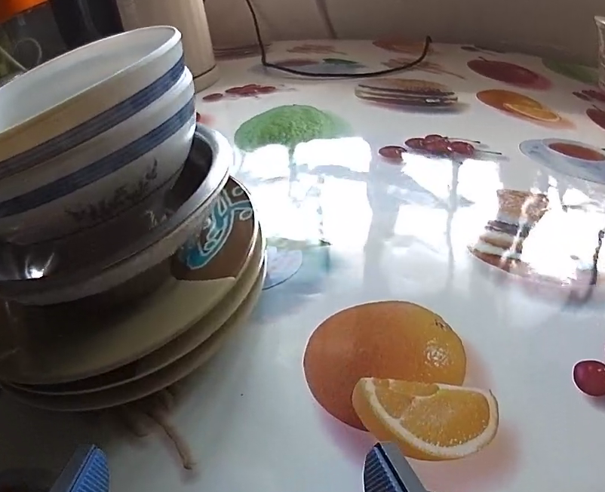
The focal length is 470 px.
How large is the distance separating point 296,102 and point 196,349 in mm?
285

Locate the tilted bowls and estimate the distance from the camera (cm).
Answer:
[76,140], 12.9 cm

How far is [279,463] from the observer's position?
145 millimetres

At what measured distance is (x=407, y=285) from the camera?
0.21m

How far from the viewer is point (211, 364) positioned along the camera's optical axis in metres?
0.18

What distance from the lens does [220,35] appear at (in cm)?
61.4

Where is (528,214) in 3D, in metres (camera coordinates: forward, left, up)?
(0.248, -0.131, 0.023)

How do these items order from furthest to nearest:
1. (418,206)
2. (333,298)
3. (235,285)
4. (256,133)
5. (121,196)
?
(256,133), (418,206), (333,298), (235,285), (121,196)

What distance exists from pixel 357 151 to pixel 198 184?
15.9 cm

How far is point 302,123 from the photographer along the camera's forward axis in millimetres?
355

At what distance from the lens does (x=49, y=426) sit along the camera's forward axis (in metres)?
0.16

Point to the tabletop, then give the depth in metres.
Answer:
(499,238), 0.231 metres

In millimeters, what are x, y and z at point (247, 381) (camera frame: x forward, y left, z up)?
(173, 21, -52)

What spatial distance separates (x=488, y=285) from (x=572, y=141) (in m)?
0.21

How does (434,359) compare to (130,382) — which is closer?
(130,382)

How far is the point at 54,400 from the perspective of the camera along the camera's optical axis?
15.0 centimetres

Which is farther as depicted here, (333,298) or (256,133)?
(256,133)

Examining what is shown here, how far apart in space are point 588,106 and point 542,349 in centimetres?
35.0

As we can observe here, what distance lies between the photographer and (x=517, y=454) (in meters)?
0.14
